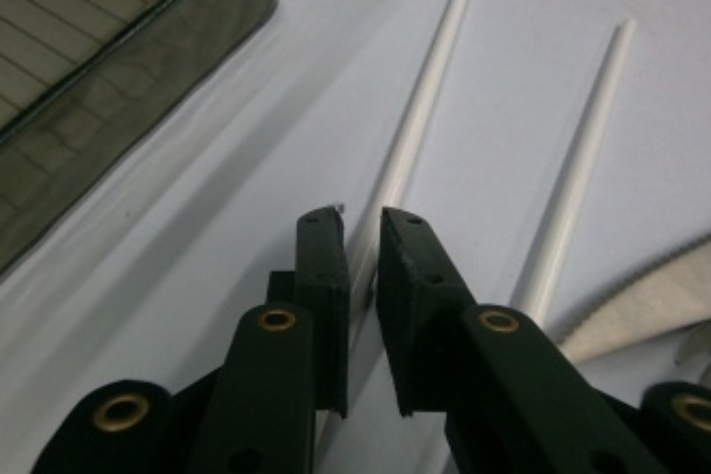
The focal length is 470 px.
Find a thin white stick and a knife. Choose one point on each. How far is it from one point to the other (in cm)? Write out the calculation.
Thin white stick: pixel (532, 302), depth ≈ 11.4 cm
Knife: pixel (709, 278), depth ≈ 11.7 cm
Gap in the image plane ≈ 4.7 cm
Depth gap = 11.7 − 11.4 = 0.3 cm
Distance = √(gap in the image plane² + depth gap²) = √(4.7² + 0.3²) = 4.7 cm
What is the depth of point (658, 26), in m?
0.154
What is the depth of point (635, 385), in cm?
10.6
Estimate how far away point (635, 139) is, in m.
0.135
